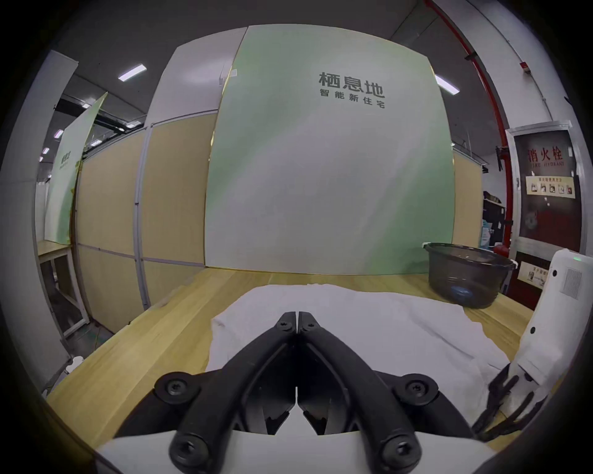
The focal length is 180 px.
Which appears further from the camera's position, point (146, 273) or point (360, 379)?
point (146, 273)

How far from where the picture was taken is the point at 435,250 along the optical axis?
1.505 ft

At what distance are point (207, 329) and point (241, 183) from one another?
0.50m

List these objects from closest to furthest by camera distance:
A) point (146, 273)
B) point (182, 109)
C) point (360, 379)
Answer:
1. point (360, 379)
2. point (182, 109)
3. point (146, 273)

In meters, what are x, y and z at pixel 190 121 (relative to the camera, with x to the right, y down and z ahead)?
(-0.466, -0.509, 0.567)

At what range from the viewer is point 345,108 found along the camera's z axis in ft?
1.90

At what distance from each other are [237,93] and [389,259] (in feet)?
3.12

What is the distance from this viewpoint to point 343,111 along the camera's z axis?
58.2cm

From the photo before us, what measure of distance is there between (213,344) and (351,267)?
0.55 m

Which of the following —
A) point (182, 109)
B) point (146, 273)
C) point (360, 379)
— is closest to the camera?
point (360, 379)

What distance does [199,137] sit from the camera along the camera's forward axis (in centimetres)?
57.9

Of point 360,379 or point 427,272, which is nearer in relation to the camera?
point 360,379

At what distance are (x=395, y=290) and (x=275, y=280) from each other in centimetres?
41.5

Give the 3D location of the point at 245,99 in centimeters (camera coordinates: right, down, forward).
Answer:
(-21.1, -57.4, 56.1)

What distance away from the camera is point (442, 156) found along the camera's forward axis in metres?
0.60

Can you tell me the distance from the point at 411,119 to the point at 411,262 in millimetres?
671

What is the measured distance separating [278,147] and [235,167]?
17.7 cm

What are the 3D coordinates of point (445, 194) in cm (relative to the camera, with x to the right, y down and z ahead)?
(70.7, -20.9, 62.8)

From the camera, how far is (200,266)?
645 millimetres

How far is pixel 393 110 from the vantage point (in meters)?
0.58

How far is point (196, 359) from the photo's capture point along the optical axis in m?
0.21

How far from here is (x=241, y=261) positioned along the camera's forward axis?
0.65 meters
